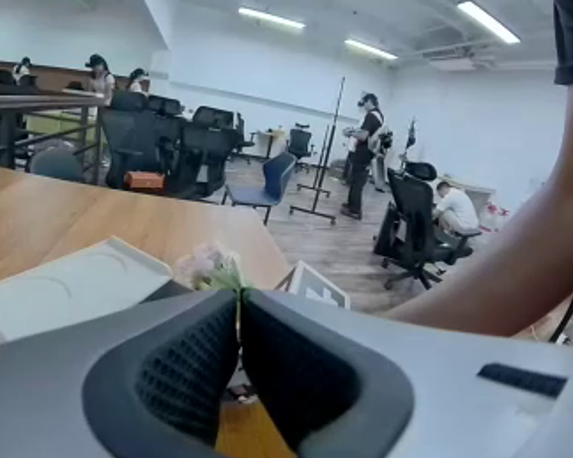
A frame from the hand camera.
Query: What's the length of the vector from the point at (457, 128) to the box at (71, 285)?
Result: The distance is about 6.8 m.
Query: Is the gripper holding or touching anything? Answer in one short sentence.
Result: The gripper's fingertips seem to be closed on the green stem of a pale pink flower.
Query: Which one is more distant from the lens: the point at (128, 30) or the point at (165, 158)?
Result: The point at (128, 30), it's more distant.
Query: How far does the point at (149, 158) lie from the point of view of this shot?
Result: Roughly 2.0 m from the viewpoint.
Query: Distance from camera: which is greater, the box at (71, 285) or the point at (30, 167)?
Result: That's the point at (30, 167).
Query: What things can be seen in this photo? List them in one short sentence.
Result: There are a wooden table, a white tray-like object, a pale pink flower, office chairs, a blue chair, black metal stands, several people, ceiling lights and the gripper.
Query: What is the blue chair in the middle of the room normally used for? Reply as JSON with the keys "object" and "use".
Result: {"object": "blue chair", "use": "sitting on"}
